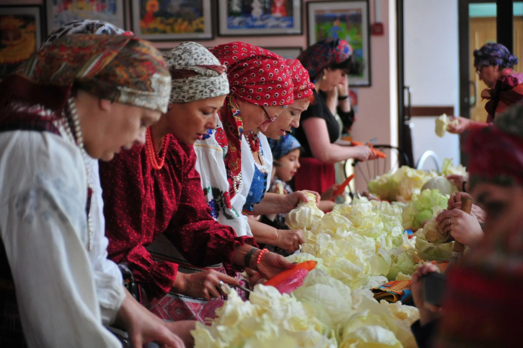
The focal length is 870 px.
Taking depth into account, the white pearl necklace at [83, 155] and the pale green cabbage at [423, 208] are 5 feet apart.
Seen from the camera, the white pearl necklace at [83, 155] lies at a depth of 5 feet.
The distance from the camera to the spot at pixel [17, 137] is 5 feet.
Between the pale green cabbage at [423, 208] and the paisley headscarf at [94, 71], the one closer to the camera is the paisley headscarf.
Of the two, the spot at pixel [280, 73] and the spot at pixel [351, 254], the farther is the spot at pixel [280, 73].
